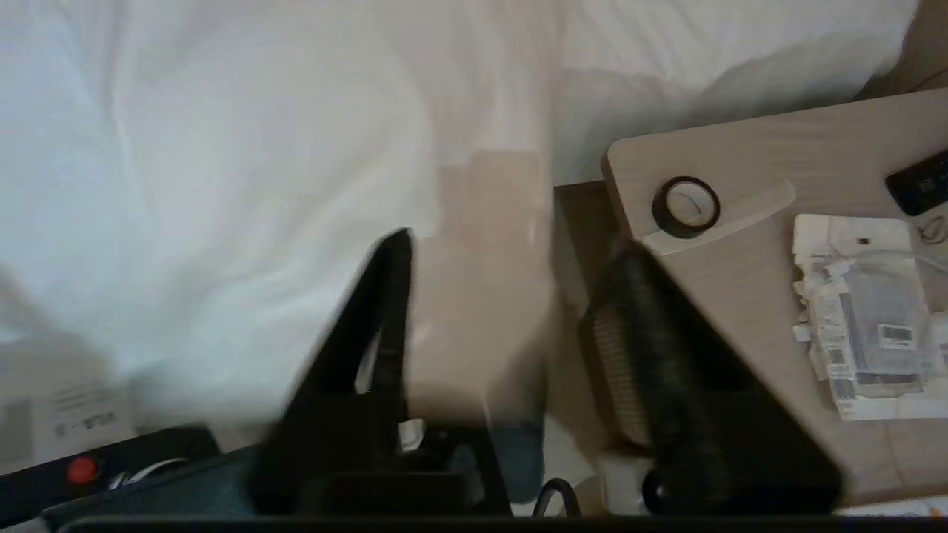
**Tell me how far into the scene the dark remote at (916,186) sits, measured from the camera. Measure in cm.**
The depth is 47.1 centimetres.

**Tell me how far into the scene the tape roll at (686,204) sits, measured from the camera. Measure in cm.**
The depth is 42.9 centimetres.

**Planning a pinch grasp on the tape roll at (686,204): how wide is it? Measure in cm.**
5.4 centimetres wide.

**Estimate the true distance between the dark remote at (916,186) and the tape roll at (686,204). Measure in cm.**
Looks like 25.5 centimetres.

